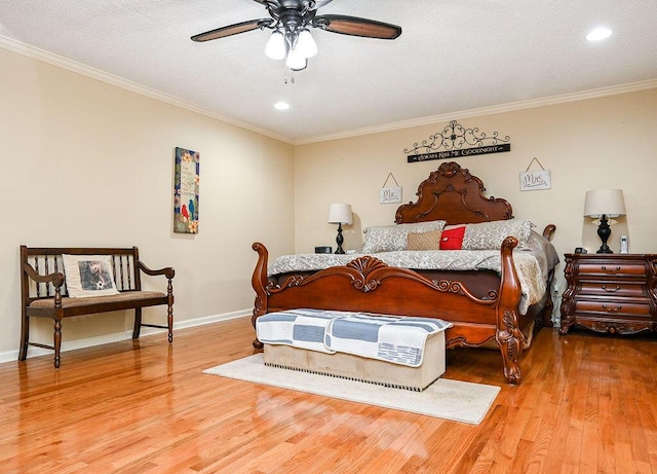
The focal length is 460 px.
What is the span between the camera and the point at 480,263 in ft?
9.68

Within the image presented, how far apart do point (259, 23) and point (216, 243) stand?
3.05 metres

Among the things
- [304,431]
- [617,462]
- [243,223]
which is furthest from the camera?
[243,223]

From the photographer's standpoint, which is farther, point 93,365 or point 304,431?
point 93,365

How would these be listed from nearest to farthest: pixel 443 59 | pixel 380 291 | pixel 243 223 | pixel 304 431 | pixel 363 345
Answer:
pixel 304 431 < pixel 363 345 < pixel 380 291 < pixel 443 59 < pixel 243 223

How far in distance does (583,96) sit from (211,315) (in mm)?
4616

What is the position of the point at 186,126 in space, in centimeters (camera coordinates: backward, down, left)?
(-492, -119, 153)

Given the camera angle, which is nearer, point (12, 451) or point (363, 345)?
point (12, 451)

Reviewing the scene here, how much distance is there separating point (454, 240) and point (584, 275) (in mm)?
1209

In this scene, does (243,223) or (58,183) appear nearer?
(58,183)

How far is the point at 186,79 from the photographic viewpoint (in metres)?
4.27

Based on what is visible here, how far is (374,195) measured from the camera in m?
5.97

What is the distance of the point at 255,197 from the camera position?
5.84 m

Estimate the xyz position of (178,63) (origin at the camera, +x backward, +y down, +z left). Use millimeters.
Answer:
(-3902, -1484, 1287)

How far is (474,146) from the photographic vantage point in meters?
5.30

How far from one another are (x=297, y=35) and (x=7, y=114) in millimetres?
2365

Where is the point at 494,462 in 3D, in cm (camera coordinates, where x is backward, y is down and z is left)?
(-170, 84, -62)

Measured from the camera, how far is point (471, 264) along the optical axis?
2990 millimetres

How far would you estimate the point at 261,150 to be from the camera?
5.97m

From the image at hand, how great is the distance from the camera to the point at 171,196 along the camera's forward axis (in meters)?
4.73

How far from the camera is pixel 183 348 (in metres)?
3.84

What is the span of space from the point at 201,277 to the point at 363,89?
2.65 metres

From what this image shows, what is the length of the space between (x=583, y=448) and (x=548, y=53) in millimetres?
3142
